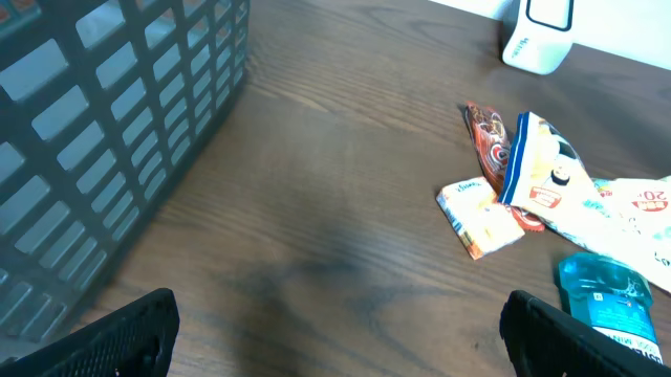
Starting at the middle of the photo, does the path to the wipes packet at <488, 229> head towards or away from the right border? towards
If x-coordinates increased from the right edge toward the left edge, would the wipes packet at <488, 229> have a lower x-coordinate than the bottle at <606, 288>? no
